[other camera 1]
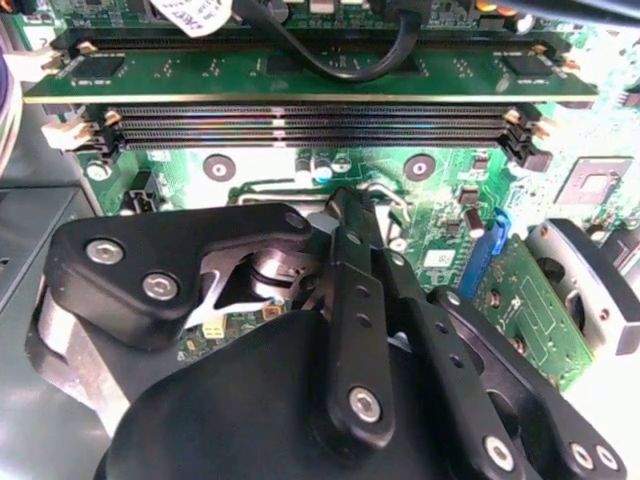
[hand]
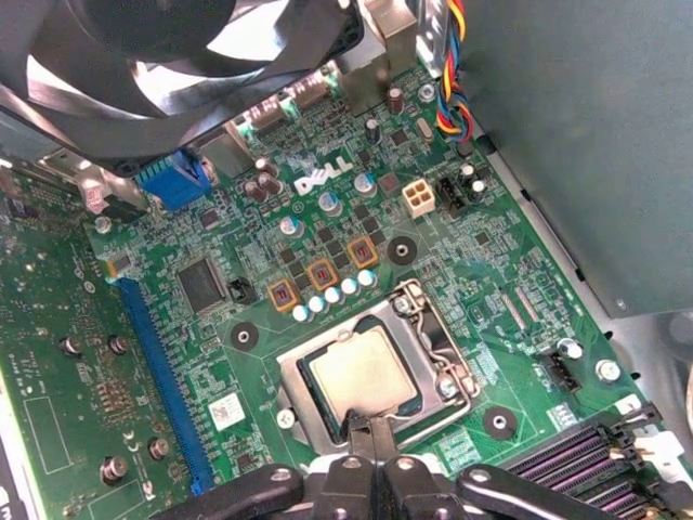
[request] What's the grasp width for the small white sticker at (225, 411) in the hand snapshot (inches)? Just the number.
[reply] 0.5
